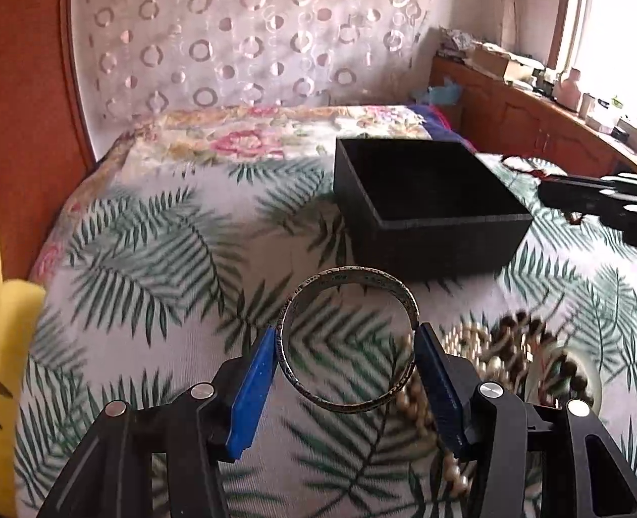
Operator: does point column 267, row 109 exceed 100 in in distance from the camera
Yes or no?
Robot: No.
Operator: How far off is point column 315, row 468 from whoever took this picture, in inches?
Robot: 5 in.
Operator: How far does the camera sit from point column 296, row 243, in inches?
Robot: 10 in.
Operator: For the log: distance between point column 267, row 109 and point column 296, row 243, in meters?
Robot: 1.21 m.
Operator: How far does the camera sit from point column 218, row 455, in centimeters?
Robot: 6 cm.
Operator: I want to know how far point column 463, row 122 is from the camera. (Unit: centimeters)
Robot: 169 cm.
